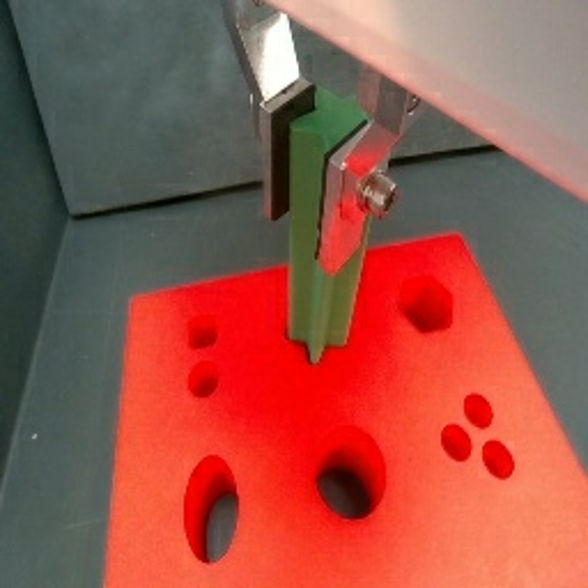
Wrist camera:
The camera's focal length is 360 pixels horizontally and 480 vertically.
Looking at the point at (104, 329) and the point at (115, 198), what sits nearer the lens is the point at (104, 329).
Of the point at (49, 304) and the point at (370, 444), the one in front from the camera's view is the point at (370, 444).
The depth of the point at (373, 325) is 220 millimeters.
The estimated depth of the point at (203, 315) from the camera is 230 millimeters.
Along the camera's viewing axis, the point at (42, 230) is 320 millimeters out.
